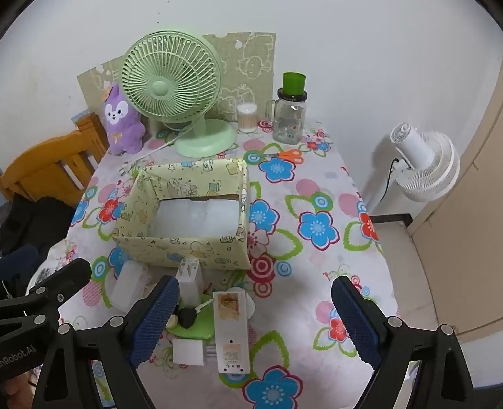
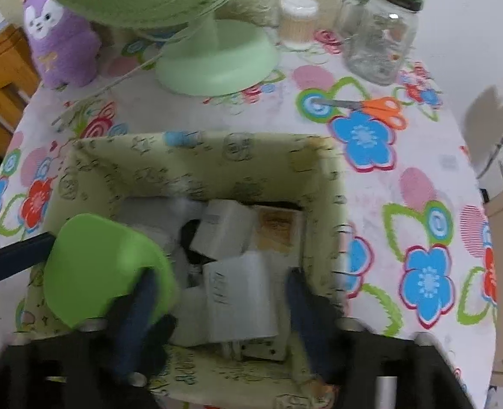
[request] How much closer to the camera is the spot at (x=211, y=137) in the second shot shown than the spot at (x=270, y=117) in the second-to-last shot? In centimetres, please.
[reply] 45
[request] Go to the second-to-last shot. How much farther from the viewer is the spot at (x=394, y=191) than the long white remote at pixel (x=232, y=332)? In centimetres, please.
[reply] 74
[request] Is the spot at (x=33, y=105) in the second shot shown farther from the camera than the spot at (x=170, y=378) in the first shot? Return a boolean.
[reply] True
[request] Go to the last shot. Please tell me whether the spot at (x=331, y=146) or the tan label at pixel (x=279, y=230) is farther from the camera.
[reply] tan label at pixel (x=279, y=230)
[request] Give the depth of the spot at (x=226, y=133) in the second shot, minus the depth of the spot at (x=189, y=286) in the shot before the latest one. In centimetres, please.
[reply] -9
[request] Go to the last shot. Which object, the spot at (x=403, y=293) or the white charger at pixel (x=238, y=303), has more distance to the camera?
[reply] spot at (x=403, y=293)
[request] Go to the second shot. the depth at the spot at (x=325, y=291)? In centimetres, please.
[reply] 14
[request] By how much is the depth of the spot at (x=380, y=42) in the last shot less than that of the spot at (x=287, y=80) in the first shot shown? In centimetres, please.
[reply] 16
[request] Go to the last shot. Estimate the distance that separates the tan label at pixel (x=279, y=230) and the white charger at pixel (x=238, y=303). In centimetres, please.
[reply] 7
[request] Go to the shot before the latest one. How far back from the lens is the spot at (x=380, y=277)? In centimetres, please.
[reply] 30
